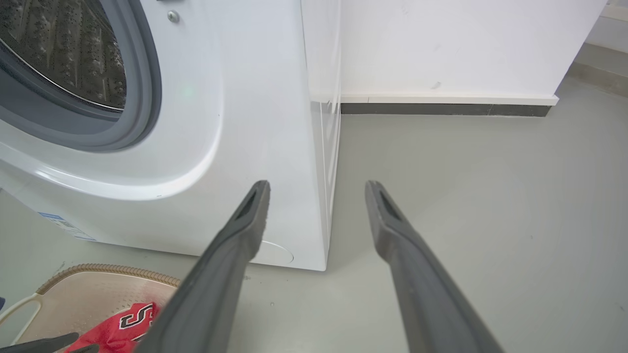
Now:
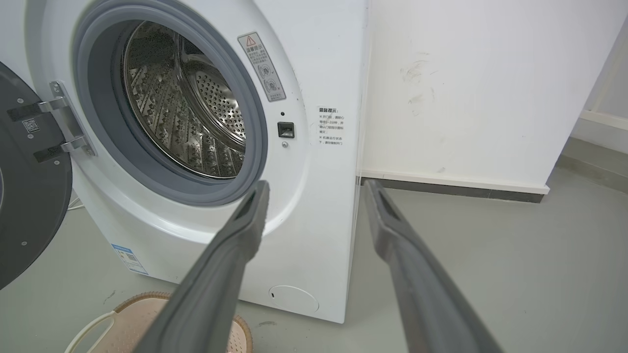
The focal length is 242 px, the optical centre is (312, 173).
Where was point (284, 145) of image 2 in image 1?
[172, 17]
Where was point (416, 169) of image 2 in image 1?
[406, 87]
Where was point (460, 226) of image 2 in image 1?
[457, 150]
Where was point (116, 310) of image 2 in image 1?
[38, 291]
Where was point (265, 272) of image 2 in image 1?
[219, 227]
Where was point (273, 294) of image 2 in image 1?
hidden
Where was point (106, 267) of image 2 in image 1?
[53, 237]
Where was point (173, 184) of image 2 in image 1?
[63, 124]
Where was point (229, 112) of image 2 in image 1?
hidden
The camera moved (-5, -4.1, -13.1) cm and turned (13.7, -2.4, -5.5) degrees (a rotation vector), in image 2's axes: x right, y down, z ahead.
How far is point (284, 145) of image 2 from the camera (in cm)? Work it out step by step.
Same point in image 1: (172, 17)
Lens distortion: small
Corrected for the turn = (172, 17) rotated by (-13.7, 2.4, 5.5) degrees = (211, 81)
Parallax in x = 211 − 284 = -73 px
Pixels from centre = 211 − 312 = -101 px
Depth = (focal length × move right − pixels from centre × move ahead) / parallax = (242 × (-5) − (-101) × (-13.1)) / (-73) = (-1210 − 1323.1) / (-73) = -2533.1 / (-73) = 34.7 cm
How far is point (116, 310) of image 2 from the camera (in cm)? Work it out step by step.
Same point in image 1: (38, 291)
Lens distortion: too large to triangulate
Depth ≈ 44.7 cm
